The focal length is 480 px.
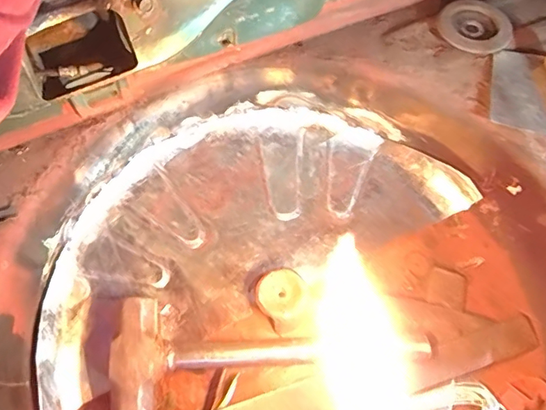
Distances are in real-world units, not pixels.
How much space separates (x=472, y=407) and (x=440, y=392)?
0.03m

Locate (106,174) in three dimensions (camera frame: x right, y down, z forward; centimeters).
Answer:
(-21.5, -4.0, 60.4)

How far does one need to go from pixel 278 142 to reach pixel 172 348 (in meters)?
0.31

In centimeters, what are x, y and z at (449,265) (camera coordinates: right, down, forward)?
(22.3, 7.3, 66.3)

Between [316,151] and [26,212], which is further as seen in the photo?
[316,151]

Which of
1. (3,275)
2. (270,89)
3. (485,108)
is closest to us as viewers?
(3,275)

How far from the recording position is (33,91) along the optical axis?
1.041 feet

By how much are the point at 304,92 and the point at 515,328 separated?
1.231 feet

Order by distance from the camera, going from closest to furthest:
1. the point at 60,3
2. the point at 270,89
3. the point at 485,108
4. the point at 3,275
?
the point at 60,3 → the point at 3,275 → the point at 485,108 → the point at 270,89

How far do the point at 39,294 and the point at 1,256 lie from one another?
0.09 metres

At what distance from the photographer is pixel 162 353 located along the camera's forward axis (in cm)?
53.4

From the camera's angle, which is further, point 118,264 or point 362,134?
point 362,134

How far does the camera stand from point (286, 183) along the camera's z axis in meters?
0.67

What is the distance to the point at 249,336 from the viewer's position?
1.885 feet

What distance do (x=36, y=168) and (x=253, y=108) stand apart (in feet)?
1.01

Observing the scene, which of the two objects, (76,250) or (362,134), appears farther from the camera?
(362,134)

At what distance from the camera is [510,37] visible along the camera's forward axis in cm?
62.1

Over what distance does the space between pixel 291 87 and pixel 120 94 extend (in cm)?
24.8

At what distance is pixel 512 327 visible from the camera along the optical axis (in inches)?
24.23

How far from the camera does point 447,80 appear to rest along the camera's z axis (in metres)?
0.60

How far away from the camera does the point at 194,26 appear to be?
0.35 meters

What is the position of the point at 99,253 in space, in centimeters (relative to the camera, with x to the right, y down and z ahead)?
(-22.3, 6.1, 60.6)

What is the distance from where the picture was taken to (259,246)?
0.62m
